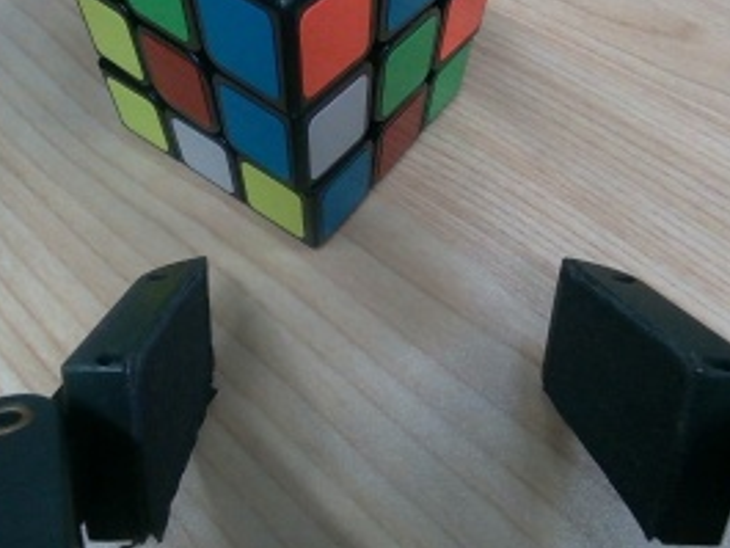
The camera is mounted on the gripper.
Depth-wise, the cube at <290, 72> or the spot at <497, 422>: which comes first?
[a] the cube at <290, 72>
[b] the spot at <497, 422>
a

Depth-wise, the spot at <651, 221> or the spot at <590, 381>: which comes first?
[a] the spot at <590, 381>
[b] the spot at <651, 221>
a

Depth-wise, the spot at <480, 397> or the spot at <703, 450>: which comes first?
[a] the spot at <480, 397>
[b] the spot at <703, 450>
b

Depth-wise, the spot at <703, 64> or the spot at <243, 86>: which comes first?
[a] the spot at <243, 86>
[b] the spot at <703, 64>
a

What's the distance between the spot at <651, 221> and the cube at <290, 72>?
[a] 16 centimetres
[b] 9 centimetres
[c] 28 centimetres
b

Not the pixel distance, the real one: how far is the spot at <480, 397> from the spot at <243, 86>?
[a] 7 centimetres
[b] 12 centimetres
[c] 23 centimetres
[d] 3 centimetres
a

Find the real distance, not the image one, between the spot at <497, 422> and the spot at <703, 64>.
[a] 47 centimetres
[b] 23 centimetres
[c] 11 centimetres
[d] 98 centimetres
c

